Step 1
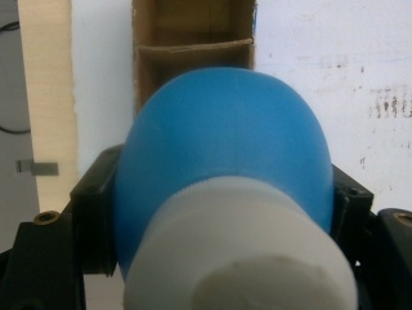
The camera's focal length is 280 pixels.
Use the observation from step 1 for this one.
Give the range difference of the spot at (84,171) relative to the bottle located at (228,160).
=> ~33.9 cm
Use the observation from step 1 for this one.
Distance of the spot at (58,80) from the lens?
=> ~38.9 cm
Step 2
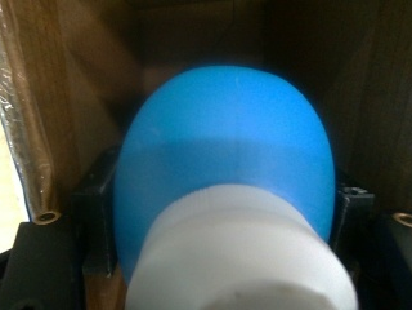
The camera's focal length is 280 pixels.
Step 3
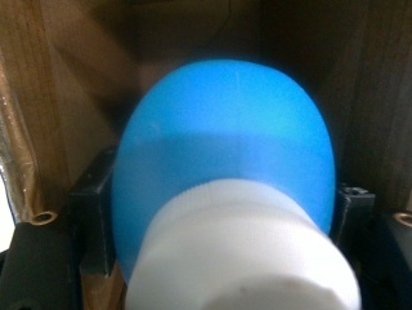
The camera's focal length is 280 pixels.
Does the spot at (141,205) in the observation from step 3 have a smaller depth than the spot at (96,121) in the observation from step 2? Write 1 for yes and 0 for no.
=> 1
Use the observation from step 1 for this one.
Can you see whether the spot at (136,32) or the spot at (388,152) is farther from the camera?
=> The spot at (388,152)
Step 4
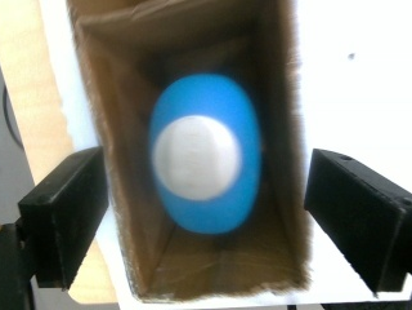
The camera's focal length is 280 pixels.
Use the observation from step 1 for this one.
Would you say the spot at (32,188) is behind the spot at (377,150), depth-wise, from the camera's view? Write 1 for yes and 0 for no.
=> 1
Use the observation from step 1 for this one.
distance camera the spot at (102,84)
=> ~38.6 cm
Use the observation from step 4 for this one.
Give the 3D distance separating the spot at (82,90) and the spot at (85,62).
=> ~19.7 cm
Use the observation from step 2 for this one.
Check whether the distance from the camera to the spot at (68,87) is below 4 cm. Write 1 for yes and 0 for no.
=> 0
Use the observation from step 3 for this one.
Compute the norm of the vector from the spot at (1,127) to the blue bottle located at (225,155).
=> ~5.2 cm
